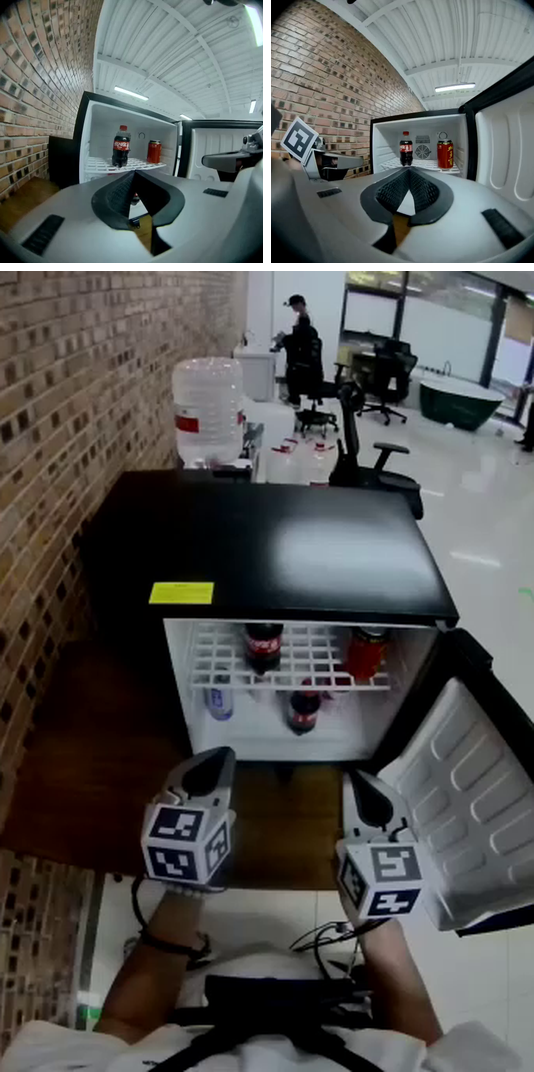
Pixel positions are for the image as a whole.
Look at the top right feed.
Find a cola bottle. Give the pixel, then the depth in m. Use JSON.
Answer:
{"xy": [405, 149], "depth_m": 0.338}

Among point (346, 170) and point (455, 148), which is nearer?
point (346, 170)

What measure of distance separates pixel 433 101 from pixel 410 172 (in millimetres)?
3401

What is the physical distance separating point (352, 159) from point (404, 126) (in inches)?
10.32

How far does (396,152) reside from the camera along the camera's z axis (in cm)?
50.4

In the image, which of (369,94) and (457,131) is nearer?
(457,131)

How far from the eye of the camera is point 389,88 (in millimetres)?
1096

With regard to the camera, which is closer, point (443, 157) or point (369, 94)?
point (443, 157)

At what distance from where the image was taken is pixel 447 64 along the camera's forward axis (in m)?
1.178

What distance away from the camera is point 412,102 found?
1.905m

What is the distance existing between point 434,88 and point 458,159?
2.683 meters

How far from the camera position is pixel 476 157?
4.92 inches

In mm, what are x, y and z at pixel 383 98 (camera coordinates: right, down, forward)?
(-265, -443, 994)

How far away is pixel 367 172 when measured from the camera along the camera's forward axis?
756mm

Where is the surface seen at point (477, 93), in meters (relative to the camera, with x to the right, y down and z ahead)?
(2.757, -1.450, 1.941)

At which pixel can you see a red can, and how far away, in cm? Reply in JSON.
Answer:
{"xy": [445, 154], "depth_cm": 25.7}

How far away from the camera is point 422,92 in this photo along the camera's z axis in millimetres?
2533

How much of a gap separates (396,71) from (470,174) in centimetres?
168.7

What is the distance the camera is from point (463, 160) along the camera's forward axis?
19.6cm
